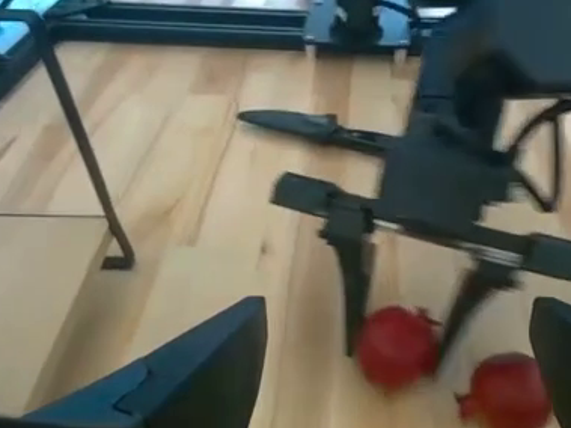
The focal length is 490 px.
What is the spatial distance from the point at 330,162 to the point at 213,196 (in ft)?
0.36

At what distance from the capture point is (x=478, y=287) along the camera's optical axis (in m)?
0.25

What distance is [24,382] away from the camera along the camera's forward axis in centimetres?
26.8

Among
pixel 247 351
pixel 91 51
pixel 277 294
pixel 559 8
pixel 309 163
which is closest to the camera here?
pixel 247 351

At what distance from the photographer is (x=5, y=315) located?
0.30 meters

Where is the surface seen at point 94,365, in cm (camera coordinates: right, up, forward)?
(-11.8, -9.5, 32.2)

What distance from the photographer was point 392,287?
1.127 ft

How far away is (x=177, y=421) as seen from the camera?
0.07 meters

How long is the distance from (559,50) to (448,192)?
75mm

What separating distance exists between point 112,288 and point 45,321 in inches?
2.82

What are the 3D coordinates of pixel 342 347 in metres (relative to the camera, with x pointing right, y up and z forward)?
(0.038, -0.087, 0.314)

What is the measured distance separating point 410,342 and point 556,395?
0.19 meters

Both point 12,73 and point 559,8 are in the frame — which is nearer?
point 559,8

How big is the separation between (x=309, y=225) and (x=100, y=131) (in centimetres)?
24.0

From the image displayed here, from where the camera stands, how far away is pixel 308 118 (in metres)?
0.48

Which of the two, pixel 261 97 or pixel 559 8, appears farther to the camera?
pixel 261 97

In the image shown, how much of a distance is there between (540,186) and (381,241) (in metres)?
0.16

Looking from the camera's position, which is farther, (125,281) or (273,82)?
(273,82)

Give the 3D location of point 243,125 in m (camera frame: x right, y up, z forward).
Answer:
(-0.039, 0.087, 0.499)

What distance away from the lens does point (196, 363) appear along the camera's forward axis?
7.3cm

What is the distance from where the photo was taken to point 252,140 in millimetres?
481

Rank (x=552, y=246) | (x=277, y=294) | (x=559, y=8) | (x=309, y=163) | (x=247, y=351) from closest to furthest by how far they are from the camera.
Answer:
(x=247, y=351) → (x=559, y=8) → (x=552, y=246) → (x=277, y=294) → (x=309, y=163)

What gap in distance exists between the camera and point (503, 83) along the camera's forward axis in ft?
0.67
